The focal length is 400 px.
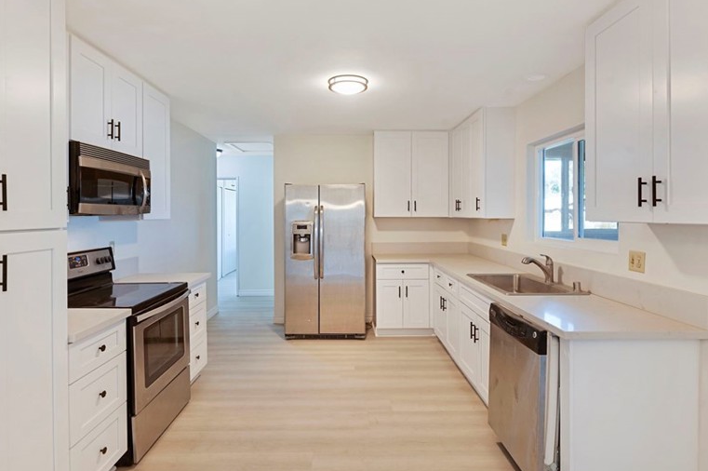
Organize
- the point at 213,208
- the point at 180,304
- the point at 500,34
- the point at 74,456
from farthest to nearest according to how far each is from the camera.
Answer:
the point at 213,208 → the point at 180,304 → the point at 500,34 → the point at 74,456

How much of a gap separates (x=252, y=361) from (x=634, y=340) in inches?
121

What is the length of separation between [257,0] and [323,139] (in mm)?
3197

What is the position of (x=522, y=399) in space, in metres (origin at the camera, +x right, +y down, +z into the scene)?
(0.86, 0.84, 2.05)

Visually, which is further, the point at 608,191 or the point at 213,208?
the point at 213,208

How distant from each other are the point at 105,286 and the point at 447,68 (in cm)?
281

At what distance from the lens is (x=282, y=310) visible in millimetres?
5152

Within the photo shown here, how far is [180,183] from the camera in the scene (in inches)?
173

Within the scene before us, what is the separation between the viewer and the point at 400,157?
4735 mm

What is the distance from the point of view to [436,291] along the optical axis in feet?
14.3

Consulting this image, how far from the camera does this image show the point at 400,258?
4.62m

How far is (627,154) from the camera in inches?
71.7

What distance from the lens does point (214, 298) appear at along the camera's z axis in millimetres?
5475

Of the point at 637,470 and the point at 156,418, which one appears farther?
the point at 156,418

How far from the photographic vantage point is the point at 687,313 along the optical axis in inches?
73.0

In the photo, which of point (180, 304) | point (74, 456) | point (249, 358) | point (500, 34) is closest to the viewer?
point (74, 456)

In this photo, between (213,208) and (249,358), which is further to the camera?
(213,208)

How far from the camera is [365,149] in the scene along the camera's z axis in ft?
16.6

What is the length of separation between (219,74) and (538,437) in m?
2.92

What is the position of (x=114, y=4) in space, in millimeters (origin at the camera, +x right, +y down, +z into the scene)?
(-1146, -1106, 1876)

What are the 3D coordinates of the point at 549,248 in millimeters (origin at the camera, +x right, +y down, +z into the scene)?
(1553, 106, 3192)

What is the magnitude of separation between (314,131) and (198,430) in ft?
11.2

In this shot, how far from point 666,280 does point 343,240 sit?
2.99m
